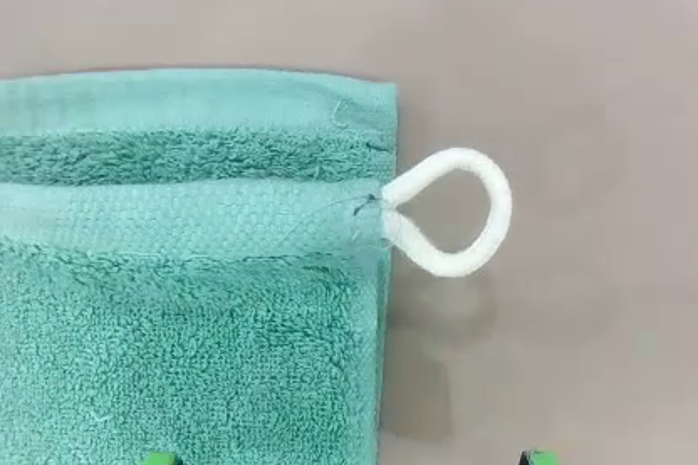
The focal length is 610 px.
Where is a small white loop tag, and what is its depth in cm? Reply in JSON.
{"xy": [406, 235], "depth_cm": 16.1}
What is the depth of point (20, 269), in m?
0.162
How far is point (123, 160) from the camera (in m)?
0.159
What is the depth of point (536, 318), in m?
0.167
